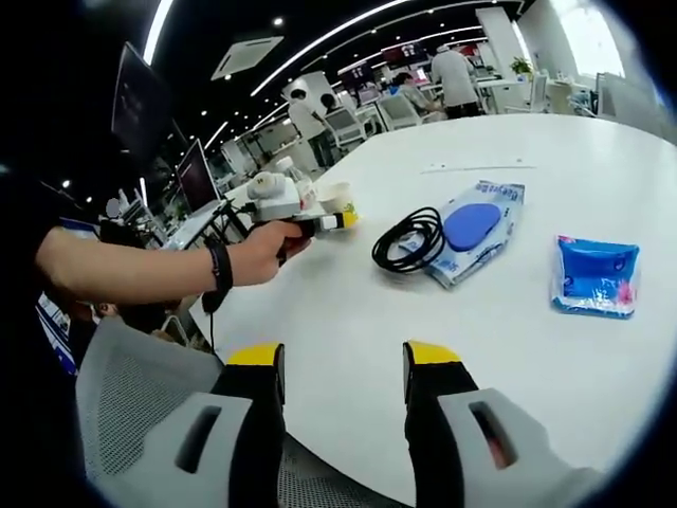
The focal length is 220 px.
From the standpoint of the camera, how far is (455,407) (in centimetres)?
4.9

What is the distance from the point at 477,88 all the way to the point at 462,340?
2765 mm

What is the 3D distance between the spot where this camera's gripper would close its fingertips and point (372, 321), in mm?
131

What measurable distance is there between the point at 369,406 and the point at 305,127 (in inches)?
143.87

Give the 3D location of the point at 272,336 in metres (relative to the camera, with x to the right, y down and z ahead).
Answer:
(-0.103, 0.127, 0.303)

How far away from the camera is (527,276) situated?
18.9 cm

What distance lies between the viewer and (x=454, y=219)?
30.3 centimetres

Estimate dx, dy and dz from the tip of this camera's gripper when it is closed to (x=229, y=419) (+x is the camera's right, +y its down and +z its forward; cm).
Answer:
(-4.6, -0.3, -8.0)

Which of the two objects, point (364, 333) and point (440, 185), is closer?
point (364, 333)

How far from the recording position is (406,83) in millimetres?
1909

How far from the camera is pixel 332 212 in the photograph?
0.400m

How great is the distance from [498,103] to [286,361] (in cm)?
305.4

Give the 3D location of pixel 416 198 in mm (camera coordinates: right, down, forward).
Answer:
(147, -102, 420)

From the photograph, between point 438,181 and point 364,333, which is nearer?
point 364,333

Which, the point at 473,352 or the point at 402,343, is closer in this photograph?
the point at 473,352

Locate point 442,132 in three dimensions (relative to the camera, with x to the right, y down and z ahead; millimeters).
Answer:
(374, -436, 693)

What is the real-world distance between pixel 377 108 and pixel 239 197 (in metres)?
2.513

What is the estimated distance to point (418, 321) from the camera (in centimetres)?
22.5

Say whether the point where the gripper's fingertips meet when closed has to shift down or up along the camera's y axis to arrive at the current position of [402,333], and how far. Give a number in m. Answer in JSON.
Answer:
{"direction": "down", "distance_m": 0.034}

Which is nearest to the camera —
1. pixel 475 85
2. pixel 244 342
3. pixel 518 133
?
pixel 244 342

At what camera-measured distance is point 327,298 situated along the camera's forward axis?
31.6 cm

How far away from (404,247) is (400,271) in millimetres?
45

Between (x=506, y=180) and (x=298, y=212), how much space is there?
0.385 metres

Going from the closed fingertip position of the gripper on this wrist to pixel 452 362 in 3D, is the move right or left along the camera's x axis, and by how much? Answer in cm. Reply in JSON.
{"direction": "right", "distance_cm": 3.6}

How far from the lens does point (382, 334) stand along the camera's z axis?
9.16 inches

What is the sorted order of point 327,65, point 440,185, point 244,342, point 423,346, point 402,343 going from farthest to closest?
point 327,65
point 440,185
point 244,342
point 402,343
point 423,346

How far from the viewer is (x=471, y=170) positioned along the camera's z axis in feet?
1.335
